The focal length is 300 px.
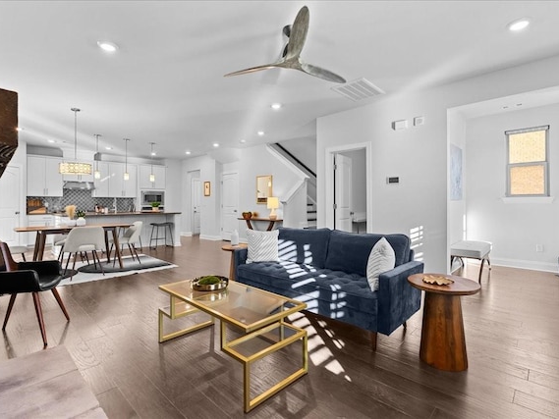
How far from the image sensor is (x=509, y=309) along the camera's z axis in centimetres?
328

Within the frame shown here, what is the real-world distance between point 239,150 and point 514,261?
23.0 feet

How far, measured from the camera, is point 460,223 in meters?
5.19

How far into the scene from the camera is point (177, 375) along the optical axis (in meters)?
2.13

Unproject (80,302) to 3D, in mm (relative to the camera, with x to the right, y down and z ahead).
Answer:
(-2329, 1092, 3613)

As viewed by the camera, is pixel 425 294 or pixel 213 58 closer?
pixel 425 294

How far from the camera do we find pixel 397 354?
238 centimetres

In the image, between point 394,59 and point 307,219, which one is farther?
point 307,219

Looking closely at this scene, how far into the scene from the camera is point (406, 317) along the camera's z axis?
2667 mm

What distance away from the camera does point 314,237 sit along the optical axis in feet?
12.0

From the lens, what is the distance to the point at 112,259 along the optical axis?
6.16m

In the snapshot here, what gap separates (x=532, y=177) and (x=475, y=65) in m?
2.70

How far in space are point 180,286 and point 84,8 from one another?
8.04 ft

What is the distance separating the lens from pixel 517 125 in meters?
5.16

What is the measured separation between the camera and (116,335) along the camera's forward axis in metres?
2.75

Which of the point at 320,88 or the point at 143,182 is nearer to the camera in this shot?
the point at 320,88

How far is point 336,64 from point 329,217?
267 cm

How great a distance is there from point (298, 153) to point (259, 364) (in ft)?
23.6

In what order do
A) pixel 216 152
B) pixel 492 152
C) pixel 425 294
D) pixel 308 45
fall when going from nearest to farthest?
1. pixel 425 294
2. pixel 308 45
3. pixel 492 152
4. pixel 216 152

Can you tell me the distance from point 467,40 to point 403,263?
233cm

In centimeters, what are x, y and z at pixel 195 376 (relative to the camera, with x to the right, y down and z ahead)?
(-57, 115, 211)

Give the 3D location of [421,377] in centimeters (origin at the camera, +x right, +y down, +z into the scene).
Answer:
(98, 116, 208)

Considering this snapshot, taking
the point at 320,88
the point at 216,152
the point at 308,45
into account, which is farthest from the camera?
the point at 216,152
